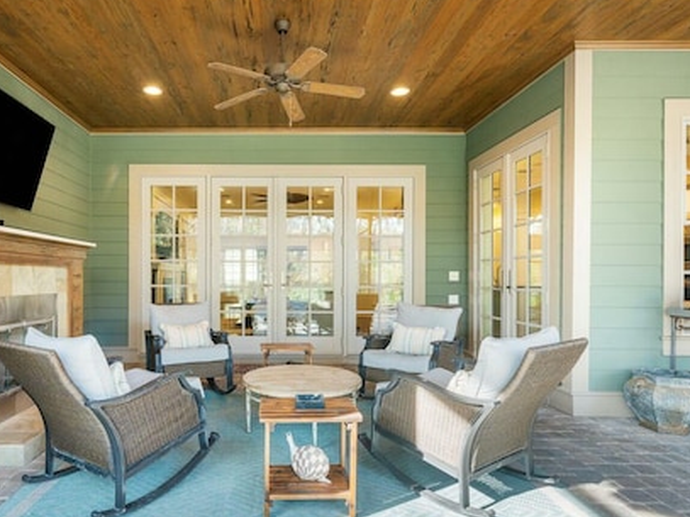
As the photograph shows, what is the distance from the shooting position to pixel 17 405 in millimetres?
3101

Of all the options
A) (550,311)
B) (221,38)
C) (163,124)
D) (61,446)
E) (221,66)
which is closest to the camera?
(61,446)

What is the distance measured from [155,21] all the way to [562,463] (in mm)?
4165

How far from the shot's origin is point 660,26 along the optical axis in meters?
4.02

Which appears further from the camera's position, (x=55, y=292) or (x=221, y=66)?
(x=55, y=292)

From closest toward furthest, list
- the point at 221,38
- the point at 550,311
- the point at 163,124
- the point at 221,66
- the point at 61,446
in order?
the point at 61,446 < the point at 221,66 < the point at 221,38 < the point at 550,311 < the point at 163,124

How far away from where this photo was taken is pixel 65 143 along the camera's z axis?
16.3ft

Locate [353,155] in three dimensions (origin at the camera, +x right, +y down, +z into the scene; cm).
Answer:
(6, -137, 616)

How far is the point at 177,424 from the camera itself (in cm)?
252

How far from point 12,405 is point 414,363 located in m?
3.29

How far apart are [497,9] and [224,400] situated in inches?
152

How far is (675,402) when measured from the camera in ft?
12.2

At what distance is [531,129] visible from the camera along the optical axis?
487 centimetres

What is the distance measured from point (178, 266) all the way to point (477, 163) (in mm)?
4068

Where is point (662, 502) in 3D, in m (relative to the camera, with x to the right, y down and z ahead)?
(1.63, 1.29, 2.57)

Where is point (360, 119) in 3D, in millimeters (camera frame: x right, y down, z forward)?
(133, -1715, 5764)

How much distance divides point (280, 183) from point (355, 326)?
7.09 feet

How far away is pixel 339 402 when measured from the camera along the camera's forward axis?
2.43 m

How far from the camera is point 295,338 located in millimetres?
5942

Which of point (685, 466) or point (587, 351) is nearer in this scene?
point (685, 466)

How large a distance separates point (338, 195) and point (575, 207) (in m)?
2.84

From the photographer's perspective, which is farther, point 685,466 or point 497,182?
point 497,182

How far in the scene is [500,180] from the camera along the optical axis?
216 inches
